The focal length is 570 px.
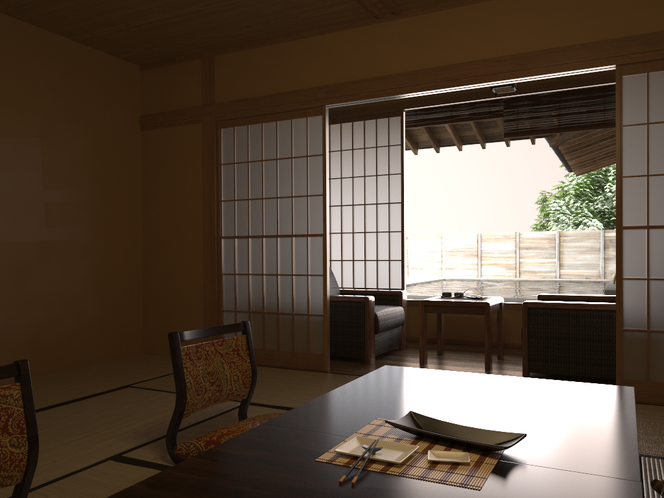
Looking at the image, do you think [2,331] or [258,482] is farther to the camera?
[2,331]

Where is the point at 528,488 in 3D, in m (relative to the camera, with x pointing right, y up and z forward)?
(0.42, -0.49, 1.23)

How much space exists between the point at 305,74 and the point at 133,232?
6.55 feet

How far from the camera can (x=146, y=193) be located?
498 centimetres

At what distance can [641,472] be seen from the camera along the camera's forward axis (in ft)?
7.34

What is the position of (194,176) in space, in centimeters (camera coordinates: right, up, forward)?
(-113, 69, 473)

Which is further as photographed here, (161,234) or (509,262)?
(509,262)

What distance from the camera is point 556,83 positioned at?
5.01 metres

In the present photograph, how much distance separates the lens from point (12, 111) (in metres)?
3.95

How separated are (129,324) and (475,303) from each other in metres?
2.86

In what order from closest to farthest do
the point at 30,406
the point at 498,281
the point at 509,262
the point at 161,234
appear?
the point at 30,406, the point at 161,234, the point at 498,281, the point at 509,262

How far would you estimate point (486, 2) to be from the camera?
12.0 ft

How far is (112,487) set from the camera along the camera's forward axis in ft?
6.97

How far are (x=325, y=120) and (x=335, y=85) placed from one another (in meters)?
0.26

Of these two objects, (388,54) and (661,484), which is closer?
(661,484)

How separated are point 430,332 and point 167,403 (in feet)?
9.67

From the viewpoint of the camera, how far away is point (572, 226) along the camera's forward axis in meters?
15.5

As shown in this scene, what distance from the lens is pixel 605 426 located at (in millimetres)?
1653

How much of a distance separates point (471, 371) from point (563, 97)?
262 centimetres

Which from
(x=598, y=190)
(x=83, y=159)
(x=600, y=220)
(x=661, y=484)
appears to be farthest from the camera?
(x=598, y=190)

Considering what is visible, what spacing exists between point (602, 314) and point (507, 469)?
270 cm

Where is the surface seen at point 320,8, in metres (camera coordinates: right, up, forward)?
(-0.08, 1.68, 3.85)

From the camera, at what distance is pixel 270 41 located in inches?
172
